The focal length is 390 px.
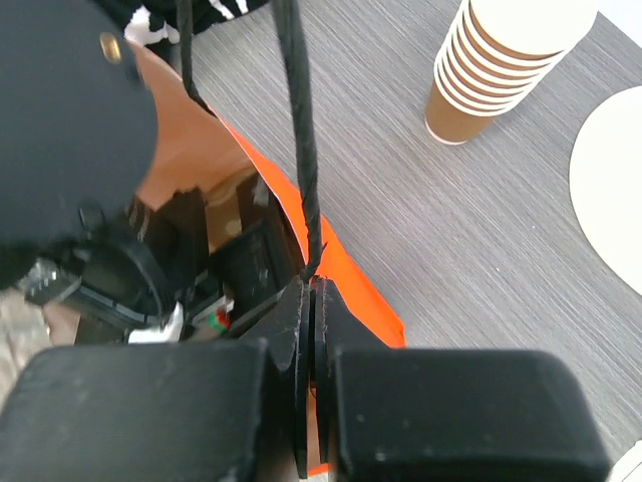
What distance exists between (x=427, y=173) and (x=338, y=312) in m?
0.367

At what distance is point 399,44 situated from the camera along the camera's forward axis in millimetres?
476

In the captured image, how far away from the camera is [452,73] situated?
0.335 meters

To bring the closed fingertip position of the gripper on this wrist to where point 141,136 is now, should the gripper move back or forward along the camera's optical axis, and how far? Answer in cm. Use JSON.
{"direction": "back", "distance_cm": 5.4}

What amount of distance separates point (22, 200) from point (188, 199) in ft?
0.429

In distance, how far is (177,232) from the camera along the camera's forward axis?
7.35 inches

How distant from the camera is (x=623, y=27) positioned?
18.86 inches

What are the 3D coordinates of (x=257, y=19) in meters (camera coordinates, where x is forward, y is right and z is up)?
(0.483, -0.081, 0.274)

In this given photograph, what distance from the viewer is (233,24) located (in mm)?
481

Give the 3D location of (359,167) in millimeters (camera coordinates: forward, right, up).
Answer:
(442, 42, 82)

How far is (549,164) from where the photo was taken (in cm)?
44.4

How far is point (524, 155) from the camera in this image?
0.446 m

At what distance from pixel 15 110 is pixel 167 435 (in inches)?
3.03

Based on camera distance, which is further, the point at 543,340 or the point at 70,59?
the point at 543,340

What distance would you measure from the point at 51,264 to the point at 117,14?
1.058 feet

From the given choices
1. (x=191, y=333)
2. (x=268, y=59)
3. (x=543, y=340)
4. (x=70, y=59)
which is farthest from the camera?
(x=268, y=59)

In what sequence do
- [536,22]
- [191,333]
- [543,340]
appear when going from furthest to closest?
[543,340]
[536,22]
[191,333]

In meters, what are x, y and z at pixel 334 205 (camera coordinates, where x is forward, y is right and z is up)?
(0.432, 0.013, 0.039)

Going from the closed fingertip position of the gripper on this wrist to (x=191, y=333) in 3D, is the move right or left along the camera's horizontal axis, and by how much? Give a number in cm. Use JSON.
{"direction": "left", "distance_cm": 5.2}

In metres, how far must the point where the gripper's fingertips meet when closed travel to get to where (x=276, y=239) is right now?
0.044

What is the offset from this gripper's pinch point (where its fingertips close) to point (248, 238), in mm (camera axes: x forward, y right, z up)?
(38, -33, 19)

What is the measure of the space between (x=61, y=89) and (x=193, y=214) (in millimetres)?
119

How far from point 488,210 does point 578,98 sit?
0.602 ft

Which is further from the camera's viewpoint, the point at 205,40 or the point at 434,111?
the point at 205,40

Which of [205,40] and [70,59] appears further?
[205,40]

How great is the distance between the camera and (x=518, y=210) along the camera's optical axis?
432mm

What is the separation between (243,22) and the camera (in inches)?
18.97
